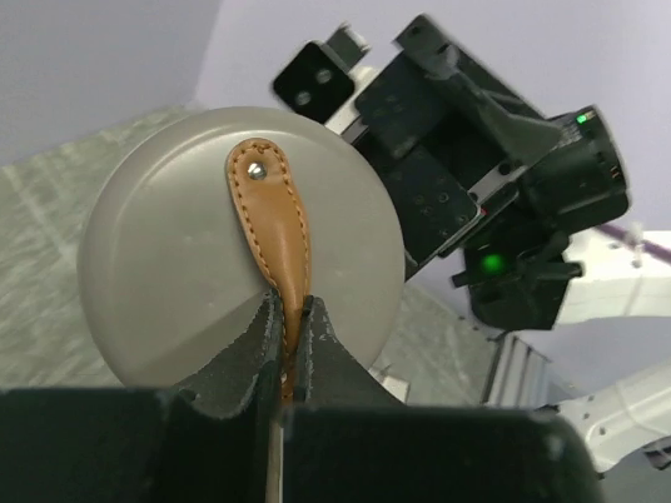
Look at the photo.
Check which of the surface at x=177, y=182 and the surface at x=631, y=108 is farther from the camera.
1: the surface at x=631, y=108
2: the surface at x=177, y=182
1
Check which of the surface at x=473, y=133 and the surface at x=590, y=111 is farther from the camera.
1: the surface at x=473, y=133
2: the surface at x=590, y=111
2
Check which of the surface at x=238, y=33 and the surface at x=306, y=111 is farther from the camera.
1: the surface at x=238, y=33
2: the surface at x=306, y=111
1
Estimate how far the surface at x=13, y=127 lies from the surface at x=631, y=108 in the physical scene.
1: 0.396 m
2: 2.979 m
3: 0.776 m
4: 1.521 m
3
